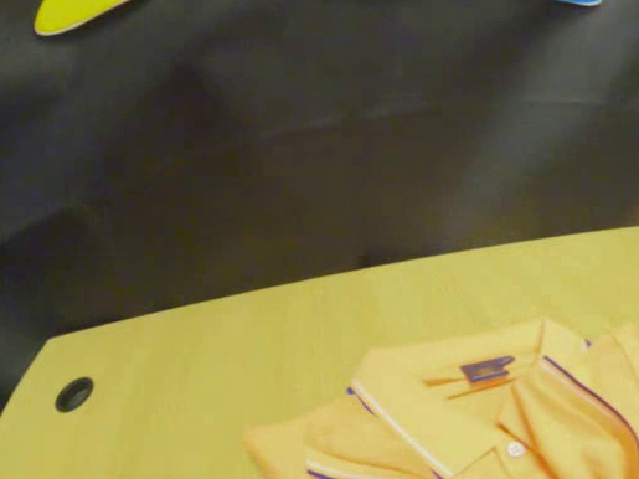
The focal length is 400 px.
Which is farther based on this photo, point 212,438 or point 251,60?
point 251,60

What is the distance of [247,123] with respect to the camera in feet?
1.332

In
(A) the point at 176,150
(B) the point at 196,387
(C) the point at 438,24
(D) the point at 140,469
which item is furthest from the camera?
(A) the point at 176,150

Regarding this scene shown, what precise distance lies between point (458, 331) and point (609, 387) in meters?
0.159

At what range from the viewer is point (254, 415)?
10.37 inches

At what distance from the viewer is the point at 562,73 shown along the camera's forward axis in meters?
0.367

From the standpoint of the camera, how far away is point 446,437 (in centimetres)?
18.9

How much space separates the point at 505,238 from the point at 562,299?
149mm

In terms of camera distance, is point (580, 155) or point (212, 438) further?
point (580, 155)

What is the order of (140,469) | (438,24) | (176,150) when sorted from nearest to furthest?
(140,469), (438,24), (176,150)

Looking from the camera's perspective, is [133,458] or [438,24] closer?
[133,458]

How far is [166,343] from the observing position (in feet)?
1.276

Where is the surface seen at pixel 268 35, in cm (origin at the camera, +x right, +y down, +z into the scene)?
(-7.2, -24.4, 37.0)

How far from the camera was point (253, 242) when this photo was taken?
0.454m

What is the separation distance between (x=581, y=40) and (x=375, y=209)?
1.132 feet

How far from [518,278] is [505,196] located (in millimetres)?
124

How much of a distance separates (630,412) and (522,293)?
214 millimetres

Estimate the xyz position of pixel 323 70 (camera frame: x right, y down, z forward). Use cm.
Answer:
(-1.0, -20.1, 38.5)

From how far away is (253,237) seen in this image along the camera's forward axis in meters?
0.452

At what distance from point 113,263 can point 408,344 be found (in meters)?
0.380

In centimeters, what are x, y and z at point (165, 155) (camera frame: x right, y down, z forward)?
(-17.7, -11.1, 41.7)

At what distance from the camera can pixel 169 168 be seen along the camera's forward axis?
423 mm

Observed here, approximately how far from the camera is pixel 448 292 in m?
0.365
